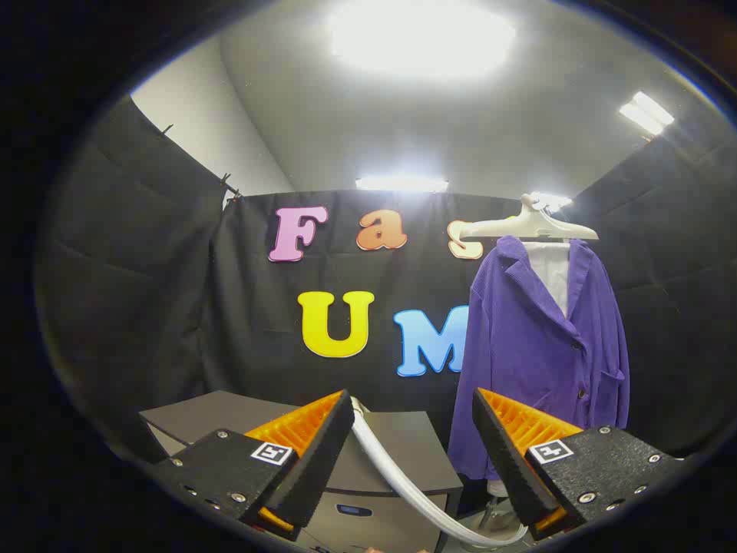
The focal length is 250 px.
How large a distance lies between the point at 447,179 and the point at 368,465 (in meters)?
2.998

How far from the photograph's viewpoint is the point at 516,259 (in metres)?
0.432

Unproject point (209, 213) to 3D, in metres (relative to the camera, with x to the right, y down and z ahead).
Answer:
(-0.830, -0.366, 1.065)

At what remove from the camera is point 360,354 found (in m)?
0.943

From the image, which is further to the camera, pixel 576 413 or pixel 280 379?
pixel 280 379

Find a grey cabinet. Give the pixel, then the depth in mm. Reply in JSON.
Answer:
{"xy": [415, 448], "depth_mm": 284}

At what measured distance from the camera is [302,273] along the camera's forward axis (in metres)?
1.062

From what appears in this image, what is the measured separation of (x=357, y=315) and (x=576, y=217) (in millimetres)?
1218

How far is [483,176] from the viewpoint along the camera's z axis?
2.462 metres

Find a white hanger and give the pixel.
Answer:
(527,223)

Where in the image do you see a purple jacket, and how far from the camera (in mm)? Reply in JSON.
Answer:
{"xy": [539, 353], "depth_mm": 368}

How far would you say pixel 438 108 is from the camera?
159.6 centimetres

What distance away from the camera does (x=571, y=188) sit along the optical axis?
2.249 meters

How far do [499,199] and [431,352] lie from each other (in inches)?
41.07

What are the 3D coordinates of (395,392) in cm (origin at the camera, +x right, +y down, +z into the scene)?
(9.1, 51.6, 88.3)

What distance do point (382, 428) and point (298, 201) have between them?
117.6 cm

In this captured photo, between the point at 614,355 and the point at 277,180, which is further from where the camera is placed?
the point at 277,180

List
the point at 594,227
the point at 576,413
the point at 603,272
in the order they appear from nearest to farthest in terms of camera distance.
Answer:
1. the point at 576,413
2. the point at 603,272
3. the point at 594,227

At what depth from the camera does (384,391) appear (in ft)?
2.902

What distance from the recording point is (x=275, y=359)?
3.027 feet
